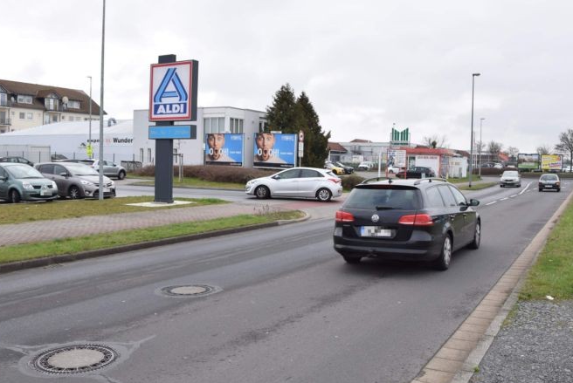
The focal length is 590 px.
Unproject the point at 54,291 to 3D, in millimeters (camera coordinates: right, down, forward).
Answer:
(-3160, 1369, 8043)

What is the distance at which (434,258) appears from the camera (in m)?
9.46

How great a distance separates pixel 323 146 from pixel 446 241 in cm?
5243

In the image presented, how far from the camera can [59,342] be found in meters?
5.73

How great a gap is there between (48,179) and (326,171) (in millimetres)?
11910

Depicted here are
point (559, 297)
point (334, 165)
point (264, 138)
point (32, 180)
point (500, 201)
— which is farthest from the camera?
point (334, 165)

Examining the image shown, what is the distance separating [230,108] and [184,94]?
37.8 meters

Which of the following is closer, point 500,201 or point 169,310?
point 169,310

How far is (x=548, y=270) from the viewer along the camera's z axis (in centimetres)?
916

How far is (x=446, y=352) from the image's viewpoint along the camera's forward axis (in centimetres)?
549

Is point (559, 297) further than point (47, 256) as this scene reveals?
No

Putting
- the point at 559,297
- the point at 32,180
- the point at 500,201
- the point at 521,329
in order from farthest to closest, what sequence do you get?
the point at 500,201 → the point at 32,180 → the point at 559,297 → the point at 521,329

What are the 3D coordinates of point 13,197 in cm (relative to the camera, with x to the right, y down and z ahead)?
(-968, 22, 2094)

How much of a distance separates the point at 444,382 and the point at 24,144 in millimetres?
76029

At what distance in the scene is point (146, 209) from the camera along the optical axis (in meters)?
19.2

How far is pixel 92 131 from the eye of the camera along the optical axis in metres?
69.4

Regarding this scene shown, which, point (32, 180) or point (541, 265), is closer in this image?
point (541, 265)

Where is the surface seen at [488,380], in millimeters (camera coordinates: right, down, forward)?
(1594, 1493, 4604)

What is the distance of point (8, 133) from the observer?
77.7 m

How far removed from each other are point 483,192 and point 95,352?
41661 millimetres

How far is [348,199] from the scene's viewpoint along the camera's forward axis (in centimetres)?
1017

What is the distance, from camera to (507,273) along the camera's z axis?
9.58 m

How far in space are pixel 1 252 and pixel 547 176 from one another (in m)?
45.5
